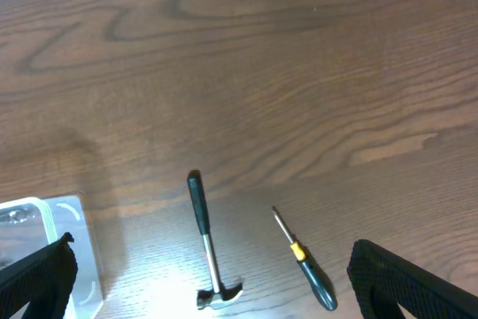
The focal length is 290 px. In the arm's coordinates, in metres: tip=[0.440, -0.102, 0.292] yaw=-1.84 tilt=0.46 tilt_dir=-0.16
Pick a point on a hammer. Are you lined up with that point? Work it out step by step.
Hammer: pixel (215, 298)
Spot straight below the gripper: (222, 189)
Offset right in the image ≈ -0.009 m
Offset up in the image ≈ -0.149 m
Image right, in the arm's axes = (cos(yaw), sin(yaw)) = (cos(-1.84), sin(-1.84)) = (-0.266, -0.964)
Image up, in the arm's axes = (-sin(yaw), cos(yaw)) = (0.964, -0.266)
Move = offset right × image right + offset up × image up = -0.009 × (-0.266, -0.964) + (-0.149) × (0.964, -0.266) = (-0.141, 0.048) m
Target = tip + move = (0.440, -0.102) + (-0.141, 0.048) = (0.299, -0.054) m
Distance to move = √((-0.141)² + 0.048²) = 0.149 m
Lined up (within 0.02 m)? 0.149 ≥ 0.02, so no
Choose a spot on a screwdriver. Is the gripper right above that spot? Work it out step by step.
Screwdriver: pixel (312, 270)
Spot straight below the gripper: (222, 189)
Offset right in the image ≈ 0.120 m
Offset up in the image ≈ -0.106 m
Image right, in the arm's axes = (cos(yaw), sin(yaw)) = (cos(-1.84), sin(-1.84)) = (-0.266, -0.964)
Image up, in the arm's axes = (-sin(yaw), cos(yaw)) = (0.964, -0.266)
Move = offset right × image right + offset up × image up = 0.120 × (-0.266, -0.964) + (-0.106) × (0.964, -0.266) = (-0.134, -0.087) m
Target = tip + move = (0.440, -0.102) + (-0.134, -0.087) = (0.306, -0.189) m
Distance to move = √((-0.134)² + (-0.087)²) = 0.160 m
Lined up (within 0.02 m)? 0.160 ≥ 0.02, so no
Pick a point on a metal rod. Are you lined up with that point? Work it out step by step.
Metal rod: pixel (211, 258)
Spot straight below the gripper: (222, 189)
Offset right in the image ≈ -0.015 m
Offset up in the image ≈ -0.095 m
Image right, in the arm's axes = (cos(yaw), sin(yaw)) = (cos(-1.84), sin(-1.84)) = (-0.266, -0.964)
Image up, in the arm's axes = (-sin(yaw), cos(yaw)) = (0.964, -0.266)
Move = offset right × image right + offset up × image up = -0.015 × (-0.266, -0.964) + (-0.095) × (0.964, -0.266) = (-0.088, 0.040) m
Target = tip + move = (0.440, -0.102) + (-0.088, 0.040) = (0.352, -0.062) m
Distance to move = √((-0.088)² + 0.040²) = 0.097 m
Lined up (within 0.02 m)? 0.097 ≥ 0.02, so no
